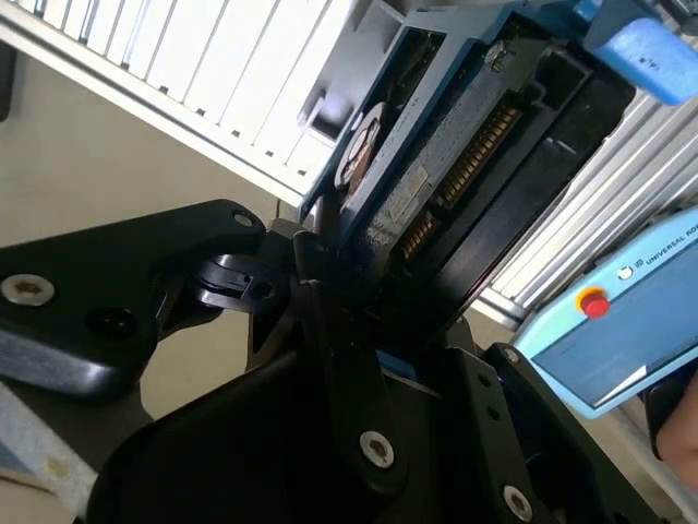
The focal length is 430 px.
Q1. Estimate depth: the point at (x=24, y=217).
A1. ~141.7 cm.

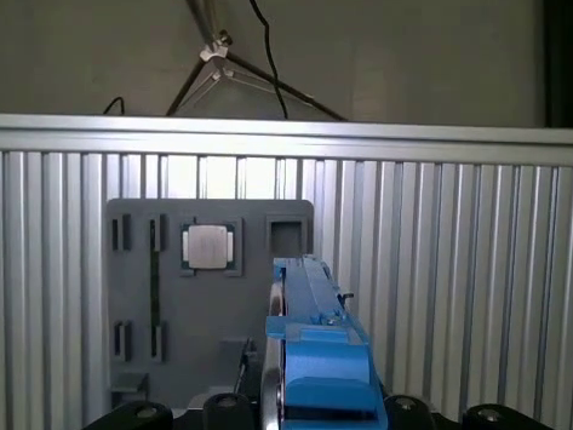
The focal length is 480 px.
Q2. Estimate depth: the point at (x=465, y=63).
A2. ~130.6 cm.

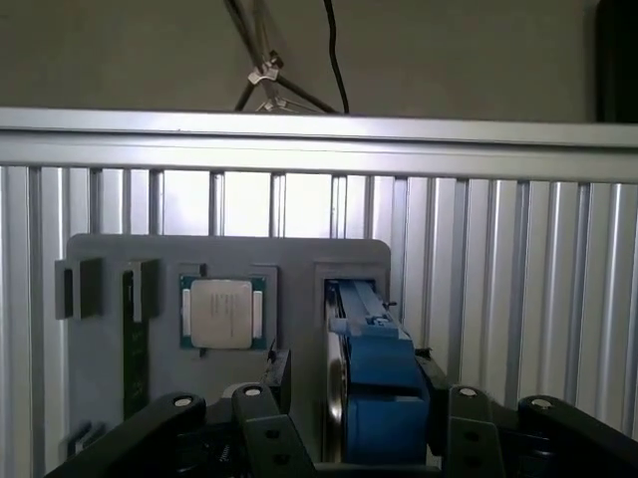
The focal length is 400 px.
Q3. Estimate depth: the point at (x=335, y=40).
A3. ~104.7 cm.

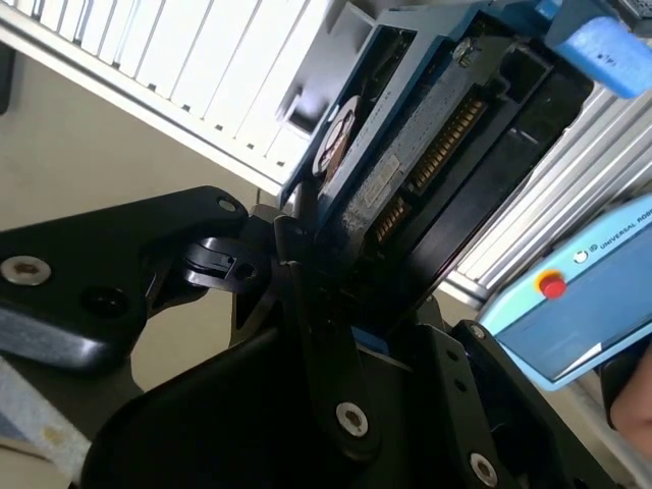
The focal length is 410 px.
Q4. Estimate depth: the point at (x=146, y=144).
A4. ~129.9 cm.

